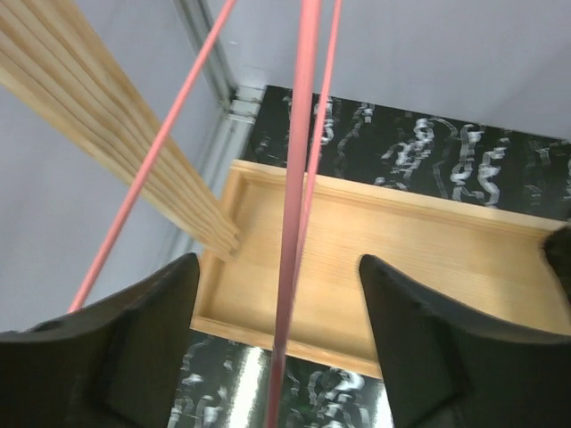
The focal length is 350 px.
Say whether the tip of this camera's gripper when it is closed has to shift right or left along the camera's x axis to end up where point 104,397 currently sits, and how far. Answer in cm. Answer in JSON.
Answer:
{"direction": "left", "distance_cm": 3.7}

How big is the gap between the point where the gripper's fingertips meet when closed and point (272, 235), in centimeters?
35.7

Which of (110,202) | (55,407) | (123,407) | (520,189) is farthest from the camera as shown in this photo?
(520,189)

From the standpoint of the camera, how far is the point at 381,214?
50.2 centimetres

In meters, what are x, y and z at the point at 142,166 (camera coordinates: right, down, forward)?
(-0.087, -0.031, 0.208)

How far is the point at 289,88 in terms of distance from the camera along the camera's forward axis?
0.592 metres

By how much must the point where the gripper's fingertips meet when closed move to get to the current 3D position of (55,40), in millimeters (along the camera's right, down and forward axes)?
(-99, -96, 0)

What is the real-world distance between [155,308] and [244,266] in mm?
398

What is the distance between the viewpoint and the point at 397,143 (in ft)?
1.784

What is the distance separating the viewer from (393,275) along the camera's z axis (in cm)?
11.7

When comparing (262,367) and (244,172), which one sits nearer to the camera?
(262,367)

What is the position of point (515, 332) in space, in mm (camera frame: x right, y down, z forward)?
(46, 23, 69)

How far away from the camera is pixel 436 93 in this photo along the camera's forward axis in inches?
20.08

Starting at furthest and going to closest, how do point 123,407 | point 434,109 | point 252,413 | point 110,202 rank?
point 434,109 > point 252,413 > point 110,202 > point 123,407

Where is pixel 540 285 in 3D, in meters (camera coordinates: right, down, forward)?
(0.335, 0.091, 0.455)

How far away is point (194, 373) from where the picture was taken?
0.461 m

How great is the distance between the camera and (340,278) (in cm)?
47.9

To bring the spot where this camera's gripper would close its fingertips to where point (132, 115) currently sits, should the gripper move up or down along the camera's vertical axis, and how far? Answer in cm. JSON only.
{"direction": "up", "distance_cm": 8.1}

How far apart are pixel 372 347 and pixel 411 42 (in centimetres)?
39.3

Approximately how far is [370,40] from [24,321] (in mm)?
504

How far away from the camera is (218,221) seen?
39.7 centimetres

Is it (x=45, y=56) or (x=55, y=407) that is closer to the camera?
(x=55, y=407)

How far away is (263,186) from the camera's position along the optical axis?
1.727 feet

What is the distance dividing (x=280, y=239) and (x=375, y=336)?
37.2 centimetres

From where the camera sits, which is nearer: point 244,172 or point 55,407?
point 55,407

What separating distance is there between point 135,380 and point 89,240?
35.5 centimetres

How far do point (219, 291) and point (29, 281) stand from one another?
0.737 ft
